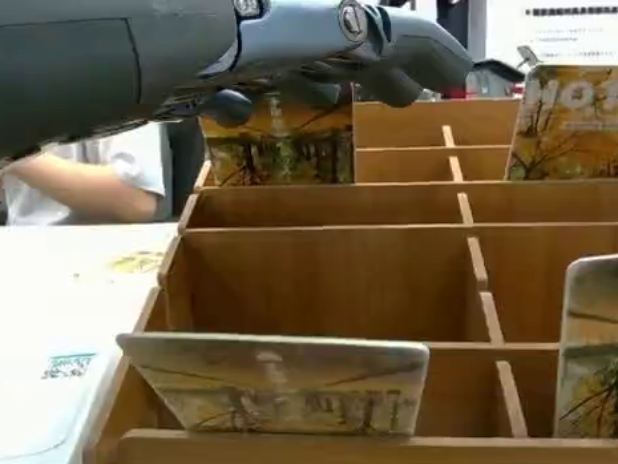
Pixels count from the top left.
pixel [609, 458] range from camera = 4.8 in.
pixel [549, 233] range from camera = 7.3 in.
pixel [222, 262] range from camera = 7.9 in.
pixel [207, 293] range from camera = 8.1 in.
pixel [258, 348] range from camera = 3.9 in.
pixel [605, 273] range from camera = 4.7 in.
